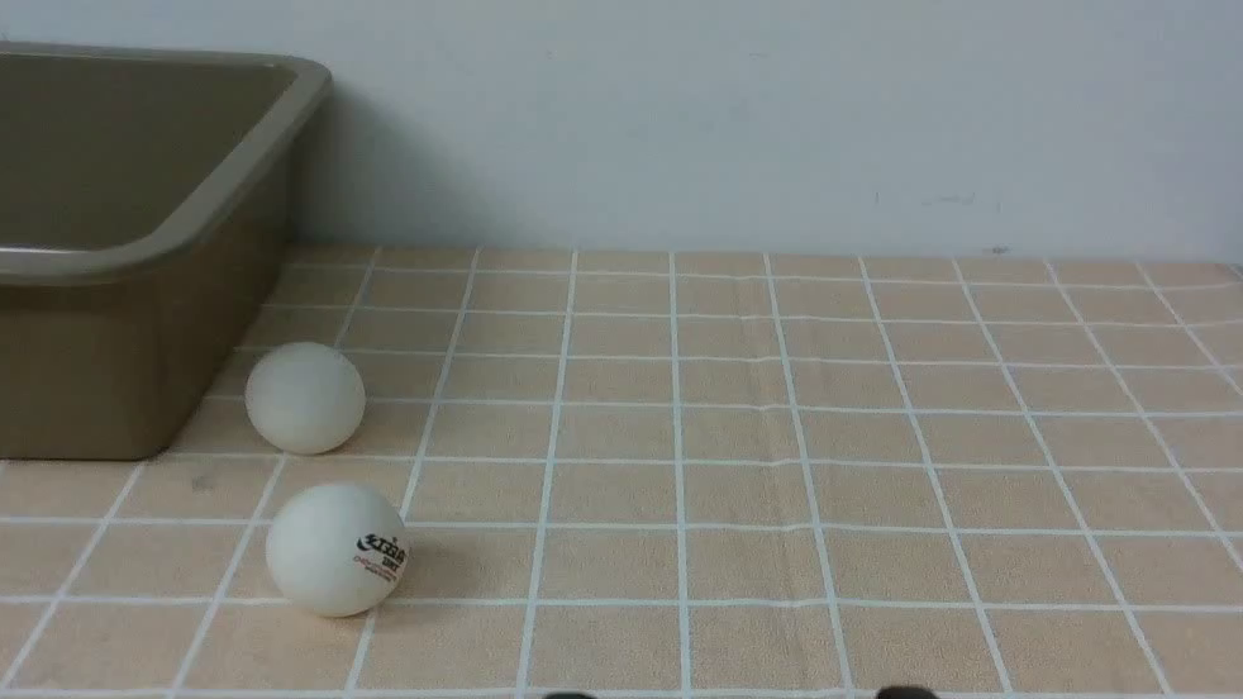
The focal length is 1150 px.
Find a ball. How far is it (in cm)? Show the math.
Pixel: (304, 384)
Edges: (305, 342), (305, 453)
Size in pixels = 453 - 342 = 111 px
Actual size ≈ 4.0 cm
Distance from the camera = focal length × actual size / size in pixels = 1150 × 4.0 / 111 = 41.4 cm
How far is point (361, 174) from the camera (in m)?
0.56
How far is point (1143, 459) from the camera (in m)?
0.45
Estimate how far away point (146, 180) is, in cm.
52.9
